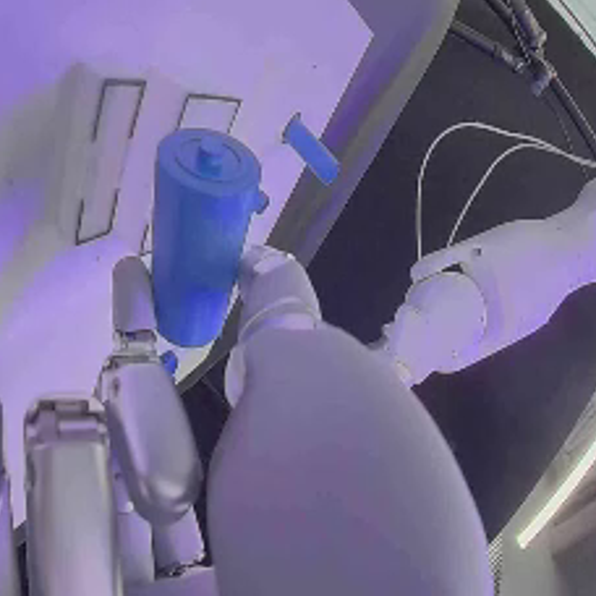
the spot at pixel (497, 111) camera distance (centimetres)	66.4
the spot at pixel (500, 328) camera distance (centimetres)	37.5
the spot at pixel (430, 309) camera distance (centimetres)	37.1
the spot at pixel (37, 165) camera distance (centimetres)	9.7
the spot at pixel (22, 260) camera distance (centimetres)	11.0
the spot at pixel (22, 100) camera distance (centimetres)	7.9
